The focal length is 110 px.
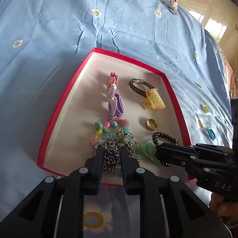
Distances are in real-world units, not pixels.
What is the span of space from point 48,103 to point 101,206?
15.6cm

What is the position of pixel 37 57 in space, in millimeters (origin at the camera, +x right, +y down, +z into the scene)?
(-219, -171, 213)

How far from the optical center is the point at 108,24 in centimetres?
32.9

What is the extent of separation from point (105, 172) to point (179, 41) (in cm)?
68.0

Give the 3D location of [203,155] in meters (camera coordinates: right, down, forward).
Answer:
(0.111, 0.046, 0.112)

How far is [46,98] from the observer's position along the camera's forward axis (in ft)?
0.479

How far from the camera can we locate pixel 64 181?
64 millimetres

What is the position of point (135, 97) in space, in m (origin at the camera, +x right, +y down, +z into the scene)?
(0.033, -0.041, 0.217)

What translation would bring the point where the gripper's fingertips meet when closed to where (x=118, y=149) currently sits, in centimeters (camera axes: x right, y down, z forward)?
(0.9, 0.1, 0.4)

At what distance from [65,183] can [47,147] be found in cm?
5.8

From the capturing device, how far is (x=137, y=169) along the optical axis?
0.078m

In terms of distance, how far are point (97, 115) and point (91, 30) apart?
0.372 meters

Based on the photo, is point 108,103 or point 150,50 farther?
point 150,50

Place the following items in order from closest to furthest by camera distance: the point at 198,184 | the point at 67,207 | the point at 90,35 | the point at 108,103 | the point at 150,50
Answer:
the point at 67,207, the point at 198,184, the point at 108,103, the point at 90,35, the point at 150,50

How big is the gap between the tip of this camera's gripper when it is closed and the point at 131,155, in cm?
3.0

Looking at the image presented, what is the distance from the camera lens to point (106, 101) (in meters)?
0.183

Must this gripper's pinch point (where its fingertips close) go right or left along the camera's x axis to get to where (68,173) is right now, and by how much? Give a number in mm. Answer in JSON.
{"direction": "left", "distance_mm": 45}

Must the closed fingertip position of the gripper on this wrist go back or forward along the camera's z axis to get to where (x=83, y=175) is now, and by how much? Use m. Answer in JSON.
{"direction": "back", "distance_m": 0.060}

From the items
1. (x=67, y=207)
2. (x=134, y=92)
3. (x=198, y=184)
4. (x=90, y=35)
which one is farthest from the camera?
(x=90, y=35)

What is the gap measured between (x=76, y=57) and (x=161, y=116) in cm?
24.9

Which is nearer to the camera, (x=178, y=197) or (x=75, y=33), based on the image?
(x=178, y=197)

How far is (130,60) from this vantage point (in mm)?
270

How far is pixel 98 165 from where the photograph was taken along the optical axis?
0.083 metres

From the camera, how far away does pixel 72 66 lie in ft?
0.680

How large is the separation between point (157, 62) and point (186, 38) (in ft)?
1.210

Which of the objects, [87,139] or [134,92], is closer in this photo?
[87,139]

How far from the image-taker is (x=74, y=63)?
0.219m
